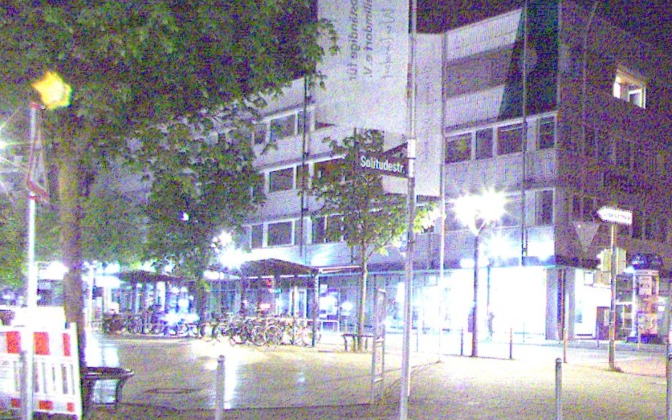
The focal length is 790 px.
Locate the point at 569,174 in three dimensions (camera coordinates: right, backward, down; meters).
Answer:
(11.42, -37.90, -1.76)

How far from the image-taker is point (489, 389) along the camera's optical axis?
41.9ft

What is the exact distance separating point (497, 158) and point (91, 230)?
2007 cm

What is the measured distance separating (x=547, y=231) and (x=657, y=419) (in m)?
28.0

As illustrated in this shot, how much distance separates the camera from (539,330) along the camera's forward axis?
38.3 meters

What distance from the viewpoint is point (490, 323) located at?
135ft

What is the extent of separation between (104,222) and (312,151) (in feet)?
52.0

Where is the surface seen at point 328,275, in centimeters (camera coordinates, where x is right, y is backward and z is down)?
(-36, -5339, 421)

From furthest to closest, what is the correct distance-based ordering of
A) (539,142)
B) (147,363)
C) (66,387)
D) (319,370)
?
(539,142)
(147,363)
(319,370)
(66,387)

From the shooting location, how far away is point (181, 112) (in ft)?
37.3

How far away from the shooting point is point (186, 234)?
3136 centimetres

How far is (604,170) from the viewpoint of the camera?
130 feet

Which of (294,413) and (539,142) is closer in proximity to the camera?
(294,413)

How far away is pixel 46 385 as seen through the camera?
9.31m

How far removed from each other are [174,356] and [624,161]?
3119cm

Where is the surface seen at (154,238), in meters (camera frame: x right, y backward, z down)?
(-6.39, -30.25, 1.04)

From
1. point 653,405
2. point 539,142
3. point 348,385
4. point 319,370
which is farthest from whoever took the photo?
point 539,142

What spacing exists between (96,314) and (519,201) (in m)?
20.8

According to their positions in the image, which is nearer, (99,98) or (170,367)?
(99,98)

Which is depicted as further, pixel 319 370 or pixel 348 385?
pixel 319 370

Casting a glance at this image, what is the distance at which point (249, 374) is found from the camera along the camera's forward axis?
14.6 meters

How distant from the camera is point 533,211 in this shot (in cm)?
3859

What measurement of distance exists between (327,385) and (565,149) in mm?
28099
